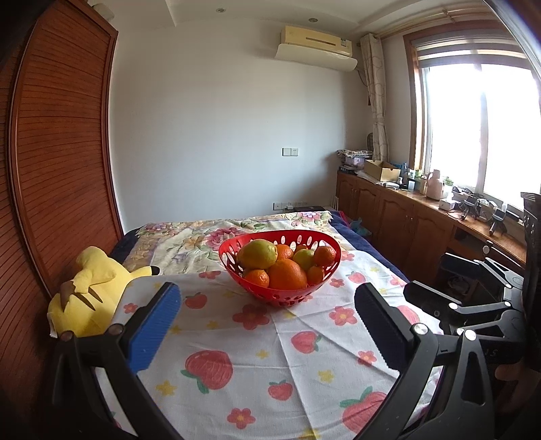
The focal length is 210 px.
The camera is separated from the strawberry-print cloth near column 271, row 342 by 0.31 m.
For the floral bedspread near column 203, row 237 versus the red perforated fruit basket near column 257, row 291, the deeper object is the floral bedspread.
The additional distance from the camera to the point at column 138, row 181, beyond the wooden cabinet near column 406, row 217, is 0.53 m.
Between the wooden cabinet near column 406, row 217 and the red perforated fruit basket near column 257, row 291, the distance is 1.49 m.
